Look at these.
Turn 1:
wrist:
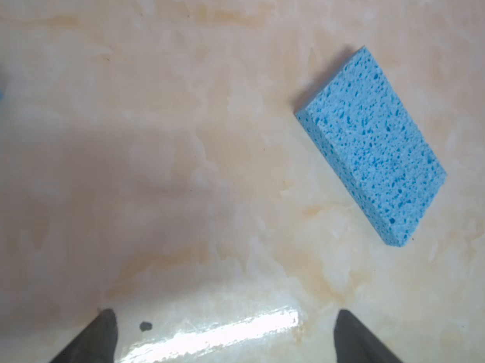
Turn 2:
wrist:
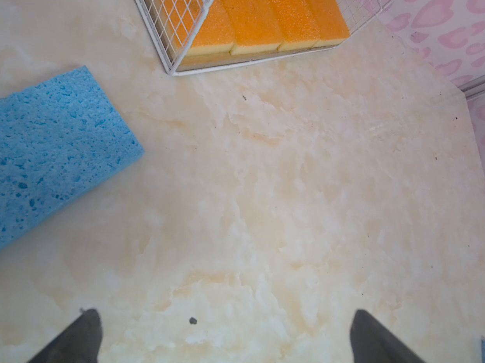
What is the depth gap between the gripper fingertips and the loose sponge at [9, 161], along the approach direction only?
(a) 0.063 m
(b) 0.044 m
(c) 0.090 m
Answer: (c)
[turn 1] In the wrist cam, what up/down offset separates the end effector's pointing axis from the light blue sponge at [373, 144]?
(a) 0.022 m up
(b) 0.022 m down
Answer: (a)
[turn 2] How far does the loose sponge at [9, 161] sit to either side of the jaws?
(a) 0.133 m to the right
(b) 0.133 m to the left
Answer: (b)
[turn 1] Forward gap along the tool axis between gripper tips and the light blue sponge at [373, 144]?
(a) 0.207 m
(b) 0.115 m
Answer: (b)
